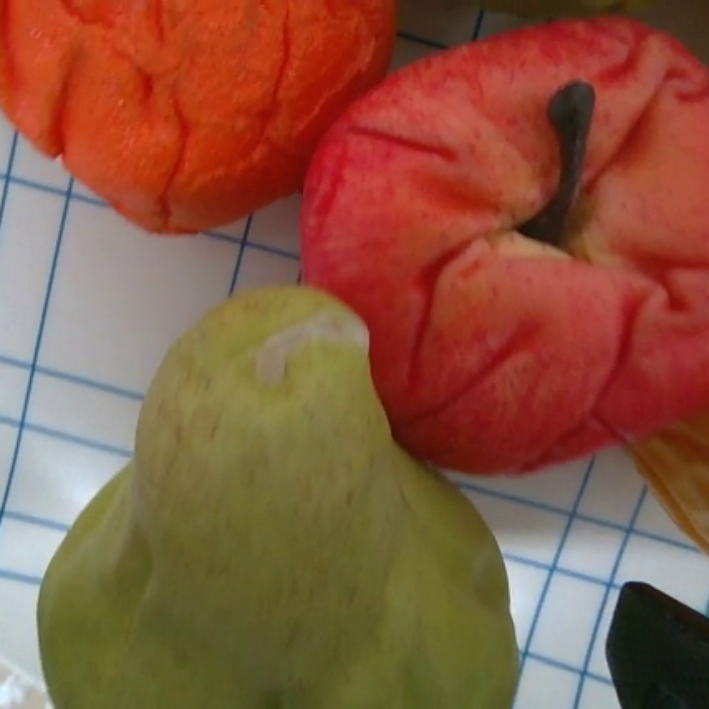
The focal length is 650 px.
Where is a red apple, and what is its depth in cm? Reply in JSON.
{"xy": [540, 211], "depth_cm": 7.2}
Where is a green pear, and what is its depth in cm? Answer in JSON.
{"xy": [275, 600], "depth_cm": 6.3}
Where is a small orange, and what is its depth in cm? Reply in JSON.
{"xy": [188, 108], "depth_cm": 7.8}
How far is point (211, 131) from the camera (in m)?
0.080
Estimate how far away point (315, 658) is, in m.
0.065
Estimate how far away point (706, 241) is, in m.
0.070
